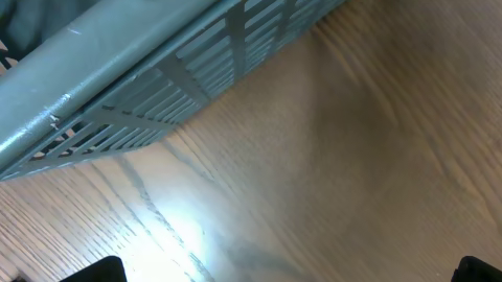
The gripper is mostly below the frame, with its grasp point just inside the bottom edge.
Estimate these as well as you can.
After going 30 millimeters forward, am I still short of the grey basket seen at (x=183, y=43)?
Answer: yep
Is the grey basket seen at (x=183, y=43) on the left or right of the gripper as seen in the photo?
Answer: left
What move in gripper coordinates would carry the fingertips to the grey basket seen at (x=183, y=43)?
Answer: left by 38 millimeters / up by 54 millimeters / forward by 64 millimeters
